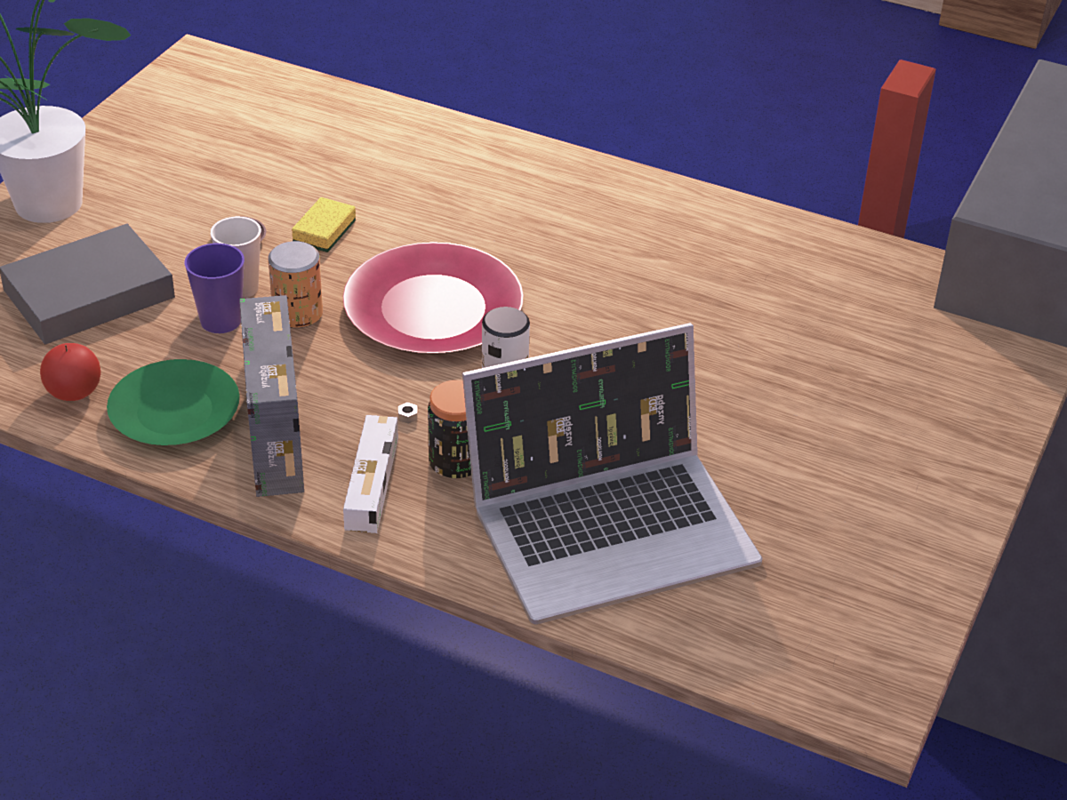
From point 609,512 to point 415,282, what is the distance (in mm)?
571

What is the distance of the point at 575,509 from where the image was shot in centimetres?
246.7

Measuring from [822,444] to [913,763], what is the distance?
0.550m

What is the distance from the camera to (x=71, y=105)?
4.809m

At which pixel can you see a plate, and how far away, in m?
(429, 296), 2.816 m

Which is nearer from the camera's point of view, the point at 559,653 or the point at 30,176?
the point at 559,653

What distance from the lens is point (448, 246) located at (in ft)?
9.453

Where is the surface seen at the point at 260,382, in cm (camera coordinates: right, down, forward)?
(-35.0, -2.2, 241.0)

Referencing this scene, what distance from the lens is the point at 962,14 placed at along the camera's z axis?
517.3cm

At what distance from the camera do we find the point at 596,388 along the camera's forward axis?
2454 millimetres

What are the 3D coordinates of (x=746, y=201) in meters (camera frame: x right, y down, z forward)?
(0.344, -0.321, 3.032)

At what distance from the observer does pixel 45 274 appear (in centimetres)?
276.8

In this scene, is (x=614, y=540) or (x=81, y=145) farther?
(x=81, y=145)

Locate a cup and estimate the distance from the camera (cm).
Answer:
[216, 285], 267.3 cm

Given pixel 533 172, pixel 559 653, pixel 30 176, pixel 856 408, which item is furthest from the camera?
pixel 533 172

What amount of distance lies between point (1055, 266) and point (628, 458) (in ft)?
2.304

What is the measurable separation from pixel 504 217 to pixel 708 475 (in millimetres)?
665

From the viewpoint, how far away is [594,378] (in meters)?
2.447

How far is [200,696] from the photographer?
3.353 meters
